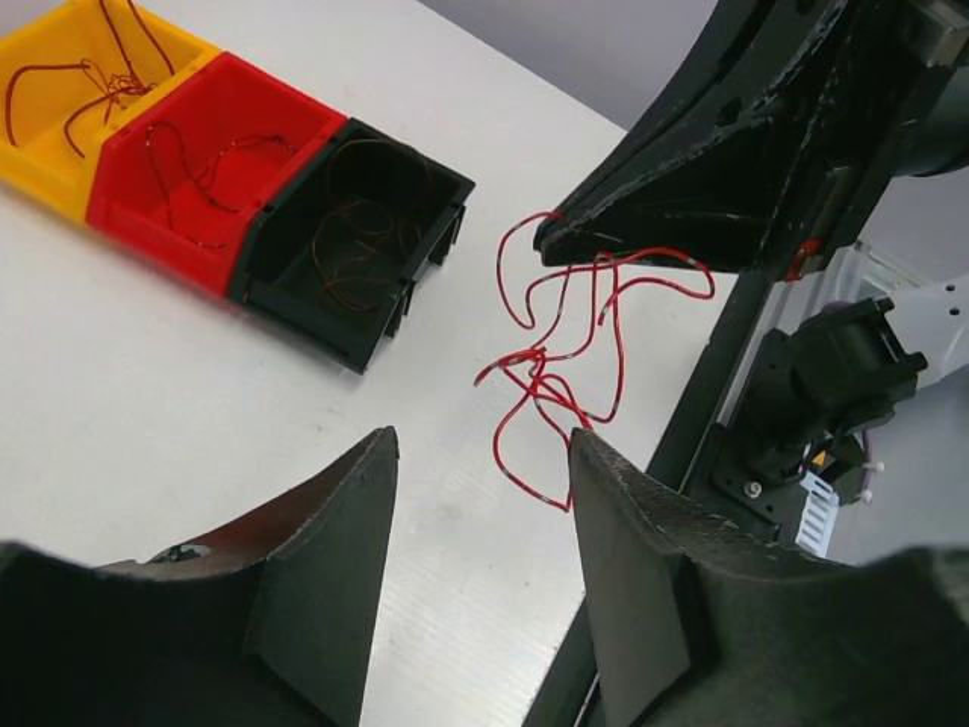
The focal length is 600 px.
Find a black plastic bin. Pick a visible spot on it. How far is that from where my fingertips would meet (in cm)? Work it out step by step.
Where the fingertips would meet: at (481, 441), depth ≈ 14.9 cm
Black plastic bin: at (335, 256), depth ≈ 51.2 cm
Forward = object depth - fingertip depth = 51.2 - 14.9 = 36.3 cm
Right of the fingertips ≈ -13.0 cm
Down from the fingertips ≈ -11.7 cm
Total distance = √(forward² + right² + down²) = √(36.3² + (-13.0)² + (-11.7)²) = 40.3 cm
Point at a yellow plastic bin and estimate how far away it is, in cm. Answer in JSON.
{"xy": [71, 90], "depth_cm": 49.7}
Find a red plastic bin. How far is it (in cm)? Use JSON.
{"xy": [236, 129], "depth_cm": 52.2}
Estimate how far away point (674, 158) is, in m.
0.190
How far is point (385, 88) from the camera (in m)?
0.631
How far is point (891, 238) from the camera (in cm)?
68.3
